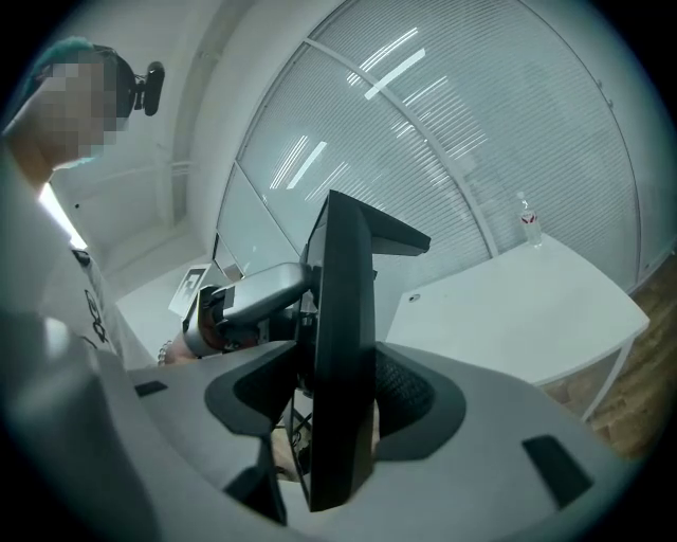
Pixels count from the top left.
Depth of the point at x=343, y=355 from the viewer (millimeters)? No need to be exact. 89
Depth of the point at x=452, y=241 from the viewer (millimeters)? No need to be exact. 709
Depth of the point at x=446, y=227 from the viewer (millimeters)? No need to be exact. 695
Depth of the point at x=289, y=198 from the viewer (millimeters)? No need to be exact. 1073
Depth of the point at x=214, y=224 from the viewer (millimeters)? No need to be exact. 1829
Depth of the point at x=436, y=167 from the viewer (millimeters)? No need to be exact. 603
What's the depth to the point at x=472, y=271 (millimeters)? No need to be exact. 641
